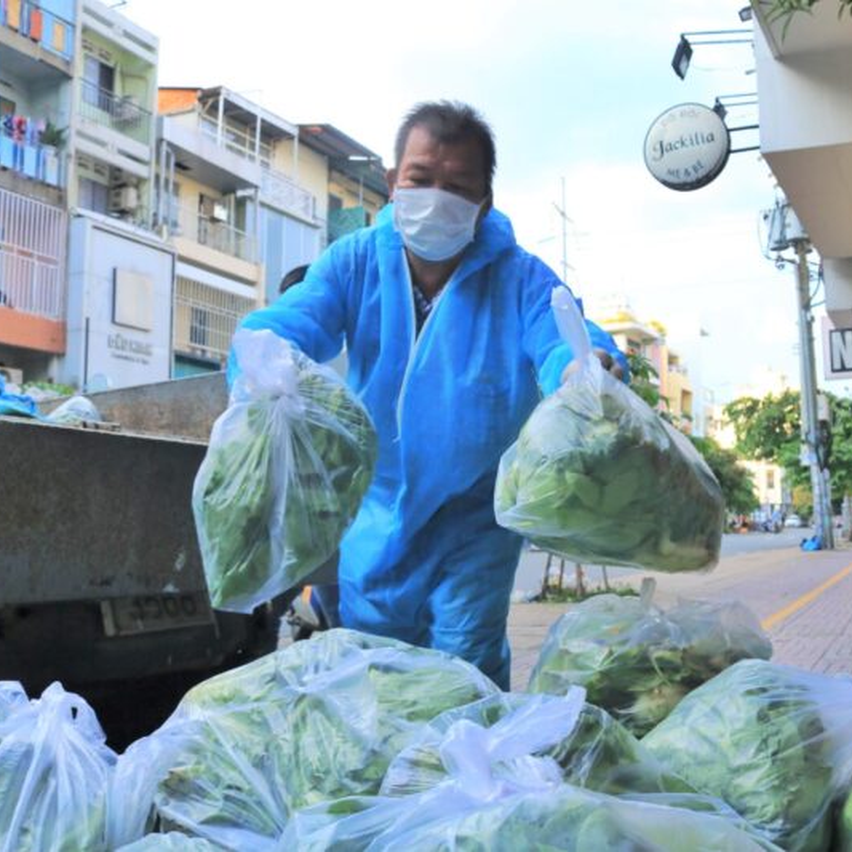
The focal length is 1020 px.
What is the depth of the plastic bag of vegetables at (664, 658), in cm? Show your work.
Edges: (527, 689), (772, 648)
Actual size ≈ 38.7 cm
Apparent size = √((772 − 527)² + (689 − 648)²) = 248 px
Depth = focal length × actual size ÷ apparent size = 1020 × 38.7 ÷ 248 = 159.2 cm
